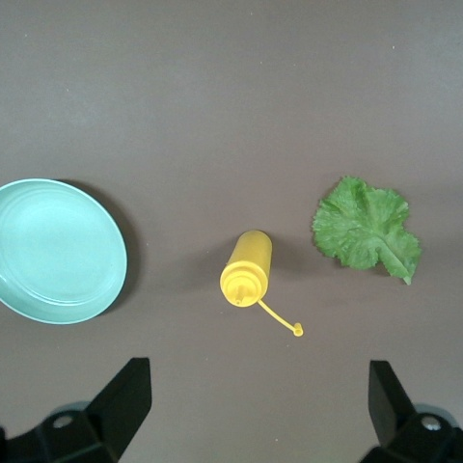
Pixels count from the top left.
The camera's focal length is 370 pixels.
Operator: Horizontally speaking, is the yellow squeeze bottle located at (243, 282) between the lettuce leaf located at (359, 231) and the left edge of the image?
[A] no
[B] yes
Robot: [B] yes
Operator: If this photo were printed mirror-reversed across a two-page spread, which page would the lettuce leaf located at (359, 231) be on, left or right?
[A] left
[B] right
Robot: [A] left
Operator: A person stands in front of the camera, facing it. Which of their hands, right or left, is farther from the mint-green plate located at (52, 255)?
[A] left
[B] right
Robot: [A] left
